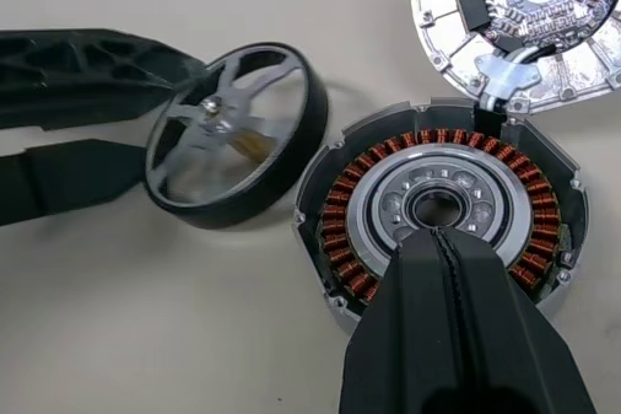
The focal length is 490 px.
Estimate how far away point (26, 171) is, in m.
0.18
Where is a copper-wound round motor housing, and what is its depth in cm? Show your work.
Pixel: (447, 162)
Edges: (296, 212), (586, 205)
Span in pixels = sqrt((586 - 296)^2 + (212 - 205)^2) = 290 px
Physical span: about 9.1 cm
Distance = focal length * physical span / span in pixels = 490 * 9.1 / 290 = 15.4 cm
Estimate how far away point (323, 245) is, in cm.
15.6
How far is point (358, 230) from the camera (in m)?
0.15
